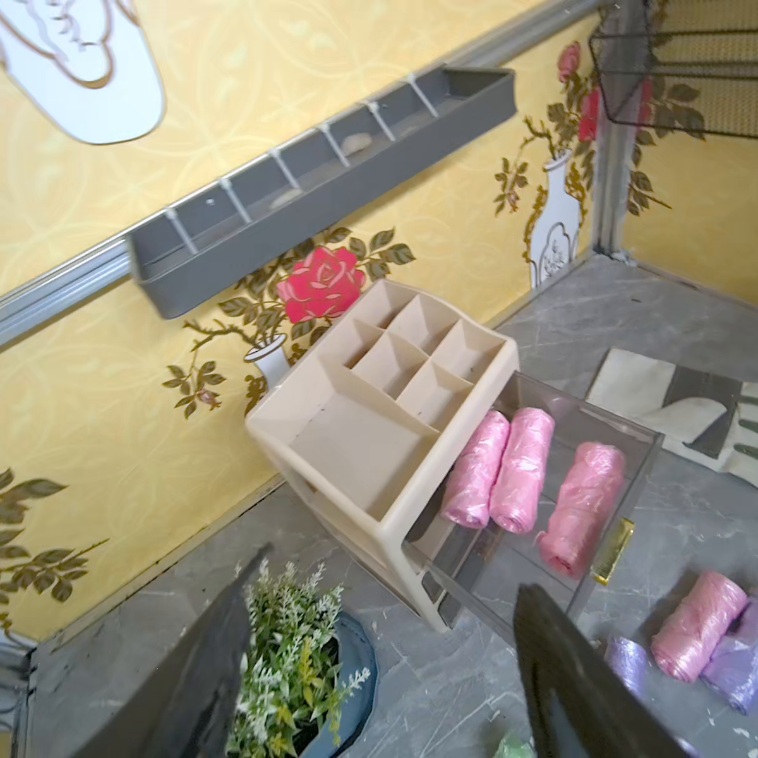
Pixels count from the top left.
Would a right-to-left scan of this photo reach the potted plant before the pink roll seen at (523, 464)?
no
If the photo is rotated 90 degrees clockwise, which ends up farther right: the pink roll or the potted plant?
the pink roll
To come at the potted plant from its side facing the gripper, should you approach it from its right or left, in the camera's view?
right
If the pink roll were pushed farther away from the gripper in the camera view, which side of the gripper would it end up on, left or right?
right
